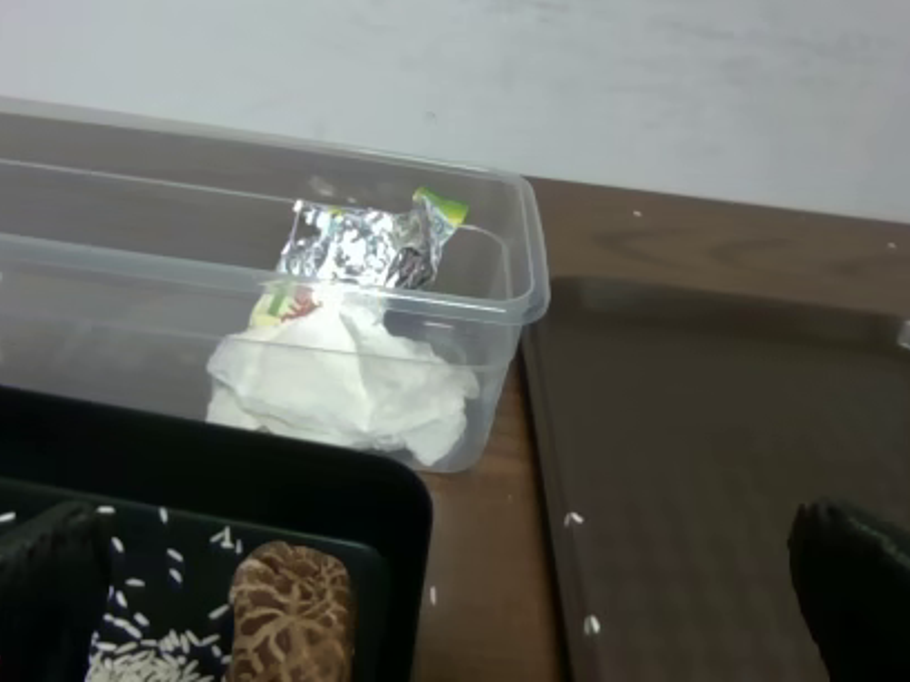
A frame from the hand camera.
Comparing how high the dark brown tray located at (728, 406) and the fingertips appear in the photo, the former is higher.
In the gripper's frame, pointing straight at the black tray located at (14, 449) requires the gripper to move down.
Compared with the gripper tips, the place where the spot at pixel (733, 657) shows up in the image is lower.
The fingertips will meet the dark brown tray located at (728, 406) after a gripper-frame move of 14.9 cm right, 16.1 cm down and 25.1 cm forward.
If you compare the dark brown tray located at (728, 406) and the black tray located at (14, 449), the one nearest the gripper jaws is the black tray.
